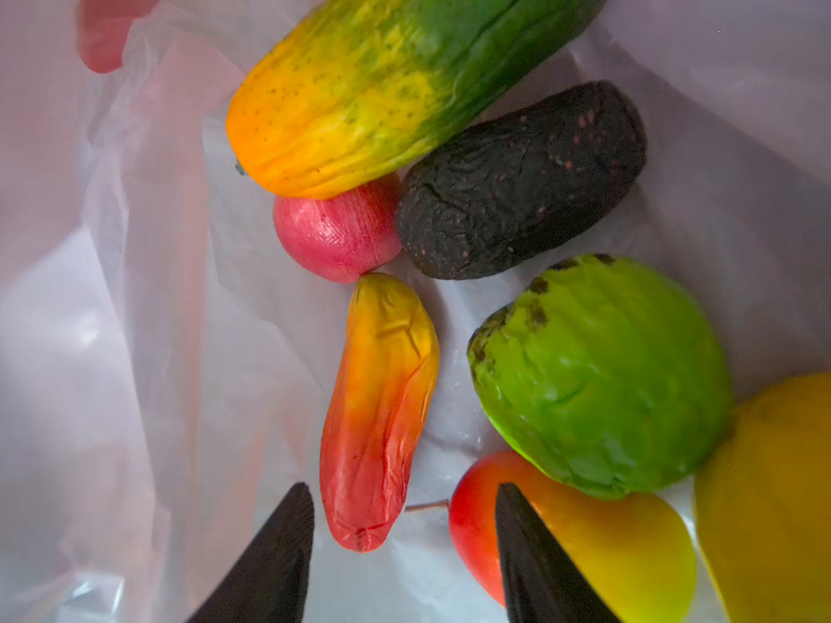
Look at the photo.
**Question:** Passing an item from the spot of the avocado to the spot of the apple, which image direction does it move: left or right?
**Answer:** Left.

**Question:** Does a tool sliding straight from the avocado to the apple move toward the image's right edge?
**Answer:** No.

